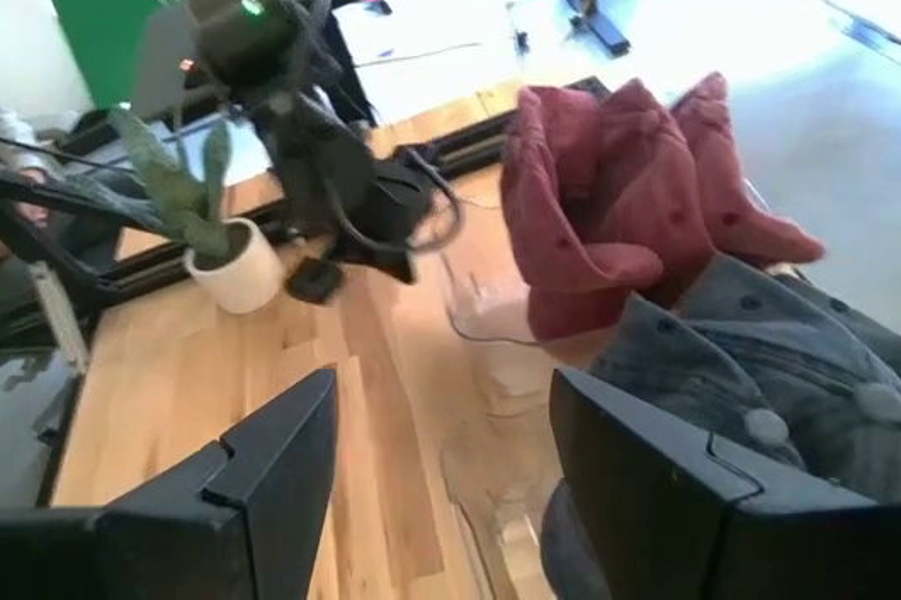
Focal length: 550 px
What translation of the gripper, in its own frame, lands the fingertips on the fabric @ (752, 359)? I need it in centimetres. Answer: right 16.5; down 7.1; forward 15.0
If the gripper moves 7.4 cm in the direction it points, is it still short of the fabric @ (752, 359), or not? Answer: Yes.
